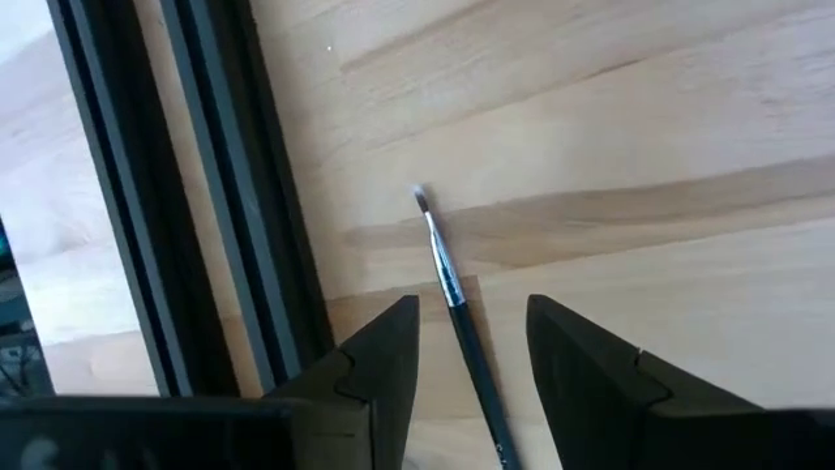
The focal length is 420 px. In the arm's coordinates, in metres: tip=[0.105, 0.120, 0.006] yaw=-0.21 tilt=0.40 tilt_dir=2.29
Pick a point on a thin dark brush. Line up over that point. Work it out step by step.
Thin dark brush: pixel (449, 294)
Spot straight below the gripper: (480, 291)
Error right in the picture ≈ -0.010 m
Error up in the picture ≈ -0.002 m
Picture right, in the arm's axes = (cos(yaw), sin(yaw)) = (cos(-0.21), sin(-0.21)) = (0.978, -0.208)
Picture up, in the arm's axes = (-sin(yaw), cos(yaw)) = (0.208, 0.978)
Move = error right · picture right + error up · picture up = -0.010 · (0.978, -0.208) + (-0.002) · (0.208, 0.978) = (-0.010, 0.000) m
Goal = tip + move = (0.105, 0.120) + (-0.010, 0.000) = (0.095, 0.120) m
Distance to move = √((-0.010)² + 0.000²) = 0.010 m
Lined up already (within 0.02 m)? 0.010 < 0.02, so yes
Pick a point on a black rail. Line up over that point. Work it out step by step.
Black rail: pixel (214, 196)
Spot straight below the gripper: (480, 291)
Error right in the picture ≈ -0.093 m
Error up in the picture ≈ 0.029 m
Picture right, in the arm's axes = (cos(yaw), sin(yaw)) = (cos(-0.21), sin(-0.21)) = (0.978, -0.208)
Picture up, in the arm's axes = (-sin(yaw), cos(yaw)) = (0.208, 0.978)
Move = error right · picture right + error up · picture up = -0.093 · (0.978, -0.208) + 0.029 · (0.208, 0.978) = (-0.085, 0.048) m
Goal = tip + move = (0.105, 0.120) + (-0.085, 0.048) = (0.020, 0.168) m
Distance to move = √((-0.085)² + 0.048²) = 0.098 m
Lined up already (within 0.02 m)? 0.098 ≥ 0.02, so no
